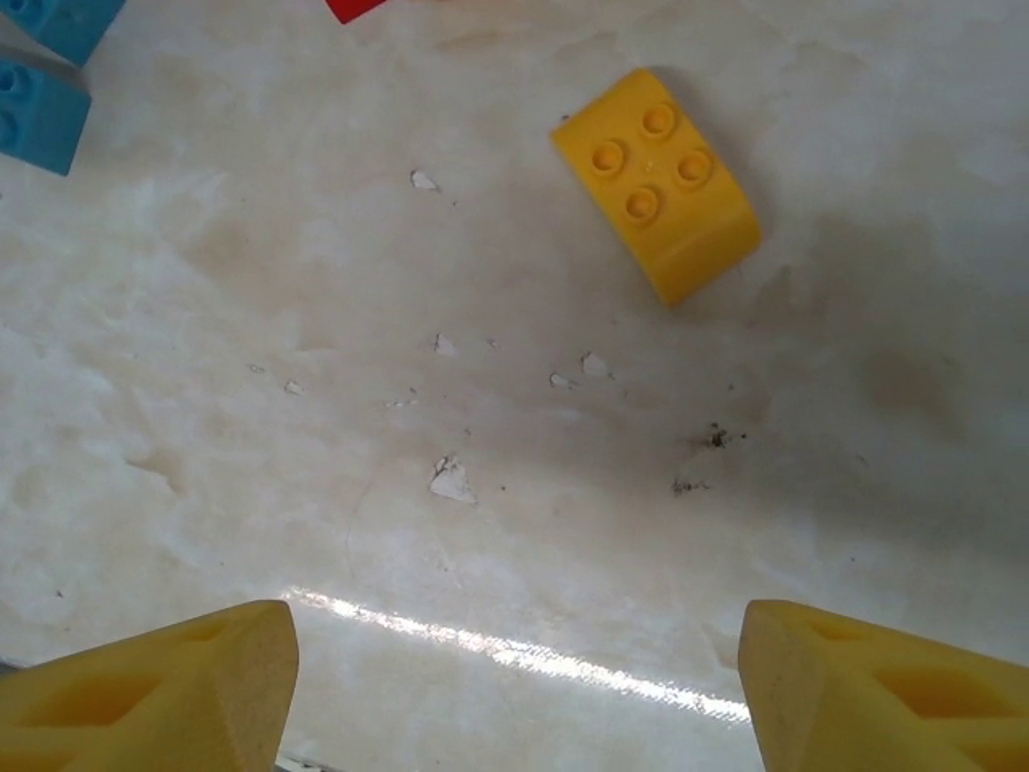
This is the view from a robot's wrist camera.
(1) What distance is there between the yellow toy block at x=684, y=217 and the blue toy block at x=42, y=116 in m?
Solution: Around 0.226 m.
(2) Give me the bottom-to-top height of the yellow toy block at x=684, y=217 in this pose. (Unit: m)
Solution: Around 0.022 m.
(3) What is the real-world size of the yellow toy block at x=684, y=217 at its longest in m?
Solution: Around 0.059 m.
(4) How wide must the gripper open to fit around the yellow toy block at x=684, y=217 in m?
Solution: Around 0.032 m.
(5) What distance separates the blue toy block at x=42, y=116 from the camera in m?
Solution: Around 0.223 m.
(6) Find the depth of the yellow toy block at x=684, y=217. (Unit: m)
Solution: Around 0.166 m.
